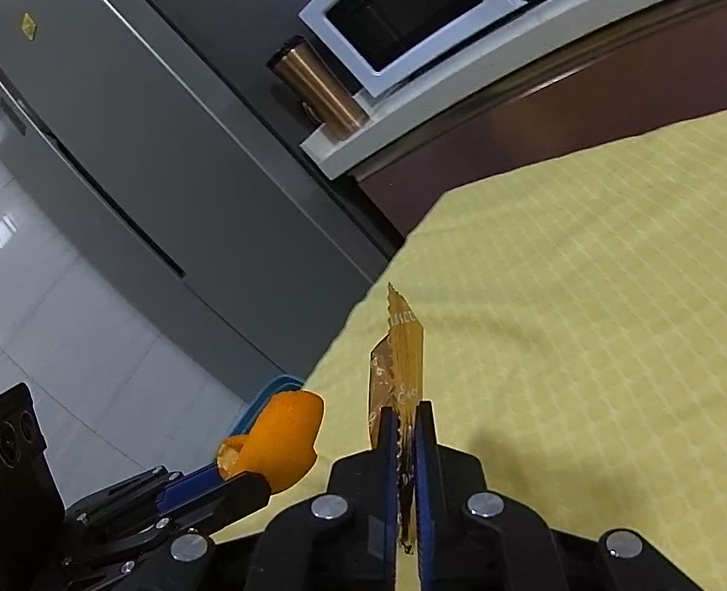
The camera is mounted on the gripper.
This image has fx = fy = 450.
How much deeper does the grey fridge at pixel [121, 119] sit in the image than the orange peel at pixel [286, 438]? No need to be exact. roughly 57 cm
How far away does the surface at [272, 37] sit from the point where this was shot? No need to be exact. roughly 79 cm
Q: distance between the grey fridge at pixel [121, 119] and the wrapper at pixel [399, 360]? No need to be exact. roughly 88 cm
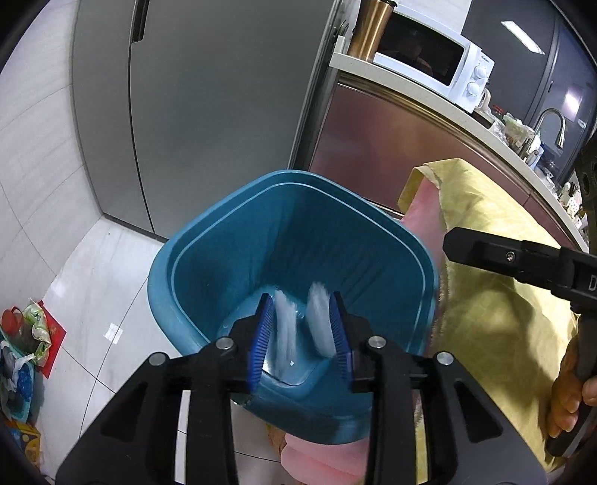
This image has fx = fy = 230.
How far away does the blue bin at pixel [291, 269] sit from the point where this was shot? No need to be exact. roughly 32 cm
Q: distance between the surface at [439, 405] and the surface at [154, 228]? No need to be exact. roughly 102 cm
